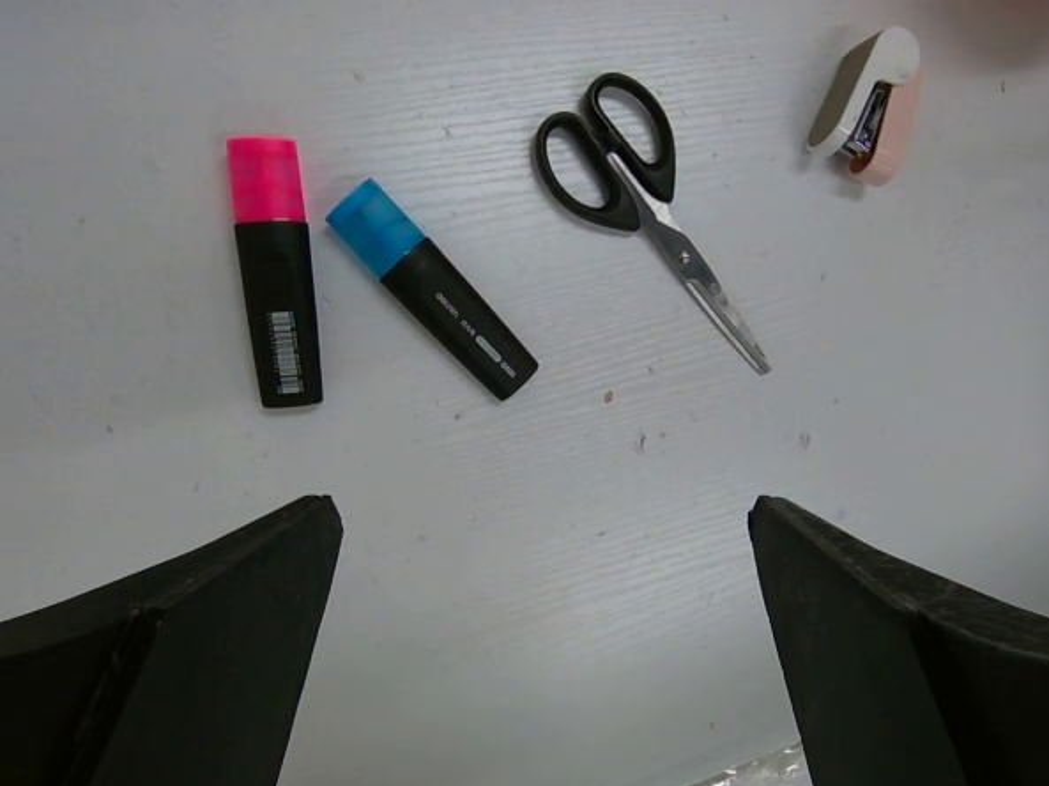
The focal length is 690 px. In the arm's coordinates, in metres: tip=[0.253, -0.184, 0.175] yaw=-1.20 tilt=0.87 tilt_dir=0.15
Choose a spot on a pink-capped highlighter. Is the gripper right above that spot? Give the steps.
Pink-capped highlighter: pixel (273, 238)
Going straight down, the gripper lands at: (463, 455)
Error right in the image: about -0.075 m
Error up in the image: about 0.087 m
Image right, in the arm's axes = (cos(yaw), sin(yaw)) = (cos(-1.20), sin(-1.20)) = (0.362, -0.932)
Image up, in the arm's axes = (-sin(yaw), cos(yaw)) = (0.932, 0.362)
Move = error right * image right + error up * image up = -0.075 * (0.362, -0.932) + 0.087 * (0.932, 0.362) = (0.054, 0.101) m
New position = tip + move = (0.253, -0.184) + (0.054, 0.101) = (0.307, -0.083) m
Distance to move = sqrt(0.054^2 + 0.101^2) = 0.115 m
Lined up (within 0.02 m)? 0.115 >= 0.02, so no
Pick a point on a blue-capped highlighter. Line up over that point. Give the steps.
Blue-capped highlighter: pixel (367, 220)
Going straight down, the gripper lands at: (463, 455)
Error right in the image: about -0.040 m
Error up in the image: about 0.096 m
Image right, in the arm's axes = (cos(yaw), sin(yaw)) = (cos(-1.20), sin(-1.20)) = (0.362, -0.932)
Image up, in the arm's axes = (-sin(yaw), cos(yaw)) = (0.932, 0.362)
Move = error right * image right + error up * image up = -0.040 * (0.362, -0.932) + 0.096 * (0.932, 0.362) = (0.075, 0.072) m
New position = tip + move = (0.253, -0.184) + (0.075, 0.072) = (0.328, -0.112) m
Distance to move = sqrt(0.075^2 + 0.072^2) = 0.104 m
Lined up already (within 0.02 m)? 0.104 >= 0.02, so no
